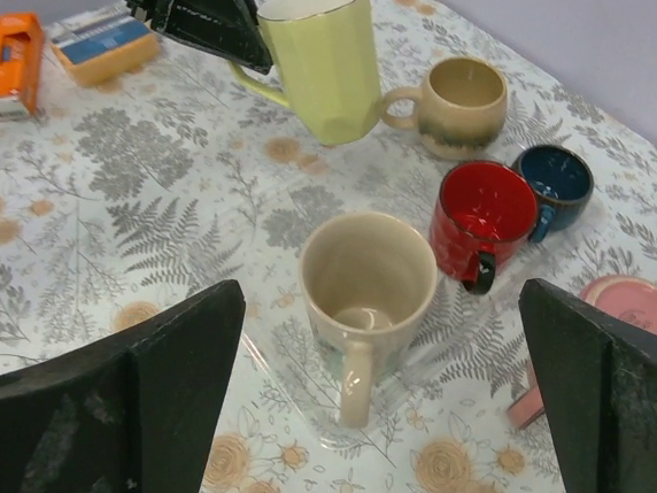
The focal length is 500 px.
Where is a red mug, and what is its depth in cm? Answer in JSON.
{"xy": [485, 214], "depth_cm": 50.4}
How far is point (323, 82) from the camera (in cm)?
36.7
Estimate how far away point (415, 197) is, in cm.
54.2
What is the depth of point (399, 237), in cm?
35.6
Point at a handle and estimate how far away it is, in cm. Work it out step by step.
Pixel: (356, 371)
Endpoints: (353, 428), (361, 342)
Apparent span = sqrt((361 - 353)^2 + (428 - 342)^2) = 86 px
Actual span: about 5.4 cm
Distance from the camera = focal length * actual span / apparent span = 500 * 5.4 / 86 = 31.4 cm
